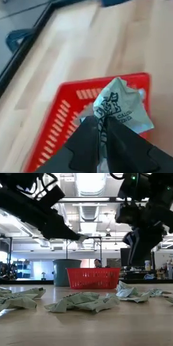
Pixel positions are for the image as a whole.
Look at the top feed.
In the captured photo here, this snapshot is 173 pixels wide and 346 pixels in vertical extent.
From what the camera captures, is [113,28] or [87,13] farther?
[87,13]

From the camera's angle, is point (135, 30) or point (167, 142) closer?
point (167, 142)

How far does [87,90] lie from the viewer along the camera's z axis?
10.78 inches

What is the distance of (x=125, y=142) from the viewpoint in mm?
77

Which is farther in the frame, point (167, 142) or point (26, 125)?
point (26, 125)

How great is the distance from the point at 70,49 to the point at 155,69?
18.7 cm

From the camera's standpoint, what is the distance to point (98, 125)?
0.098 meters

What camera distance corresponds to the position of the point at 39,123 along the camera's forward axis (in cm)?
33.7

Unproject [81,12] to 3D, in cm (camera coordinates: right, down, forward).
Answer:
(-1.3, -17.5, 53.4)

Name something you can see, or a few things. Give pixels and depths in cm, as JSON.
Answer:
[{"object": "red basket", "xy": [64, 116], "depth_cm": 27.5}]

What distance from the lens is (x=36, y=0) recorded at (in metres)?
3.467

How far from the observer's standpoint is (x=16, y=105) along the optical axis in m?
0.394

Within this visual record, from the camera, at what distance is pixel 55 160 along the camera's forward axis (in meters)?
0.065

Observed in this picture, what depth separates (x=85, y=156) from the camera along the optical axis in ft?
0.219

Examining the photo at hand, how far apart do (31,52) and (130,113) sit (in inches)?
16.80

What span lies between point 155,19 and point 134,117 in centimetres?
32.4

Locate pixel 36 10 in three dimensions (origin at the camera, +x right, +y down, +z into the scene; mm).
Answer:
(-716, -1083, 3217)

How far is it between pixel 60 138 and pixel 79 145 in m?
0.193
